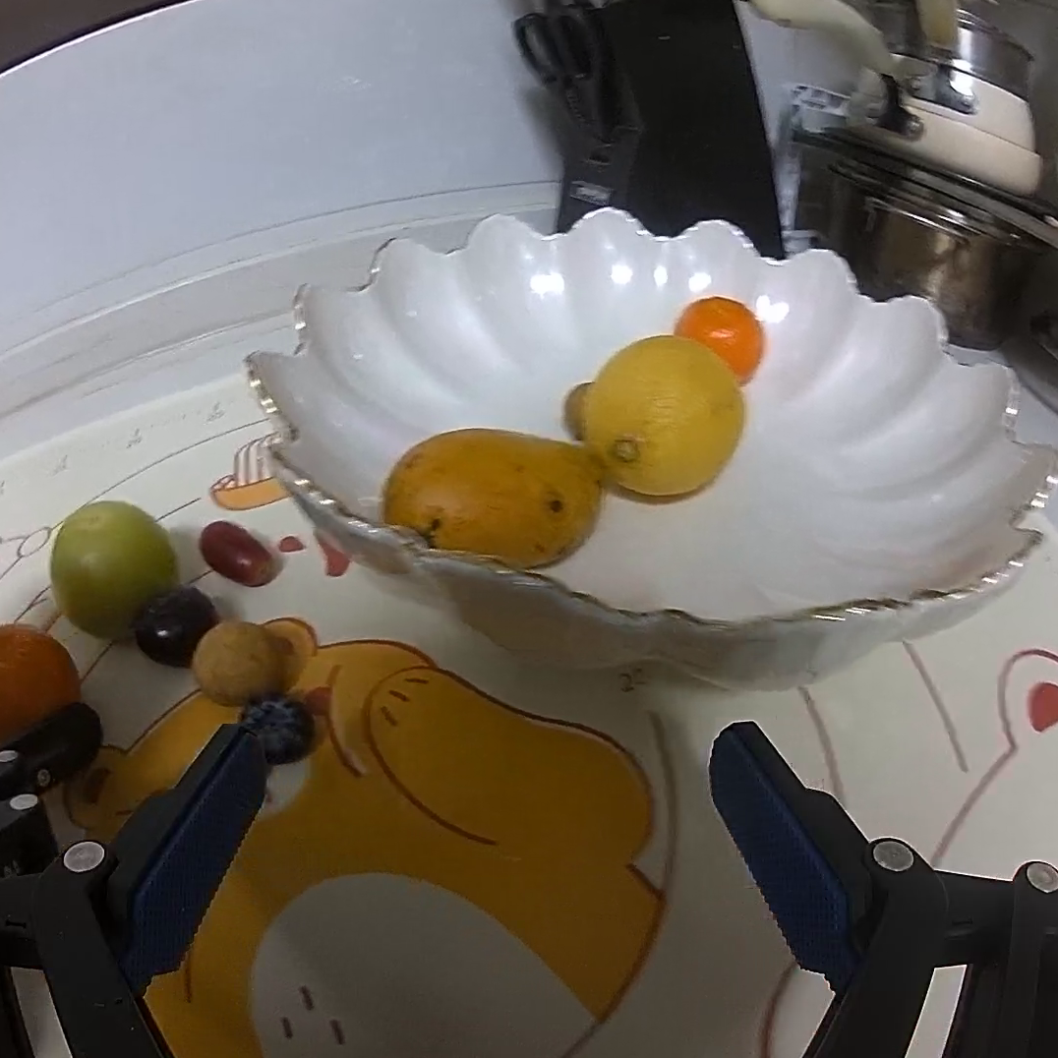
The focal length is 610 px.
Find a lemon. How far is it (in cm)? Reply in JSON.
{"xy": [666, 407], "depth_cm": 17.9}
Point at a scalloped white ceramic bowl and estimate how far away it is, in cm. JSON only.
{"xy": [868, 505], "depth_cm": 20.2}
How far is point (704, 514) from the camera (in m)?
0.209
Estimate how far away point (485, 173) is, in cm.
39.0
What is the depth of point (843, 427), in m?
0.236
